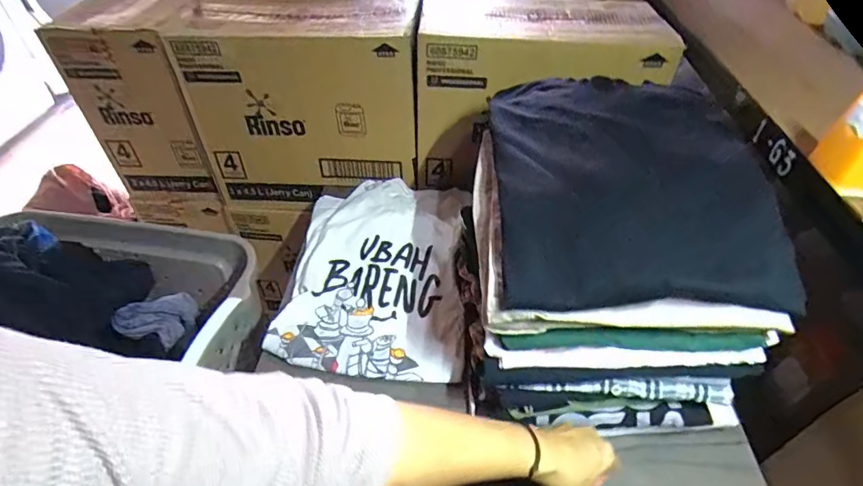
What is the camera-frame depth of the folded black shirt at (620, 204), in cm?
49.6
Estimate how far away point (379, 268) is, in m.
0.72
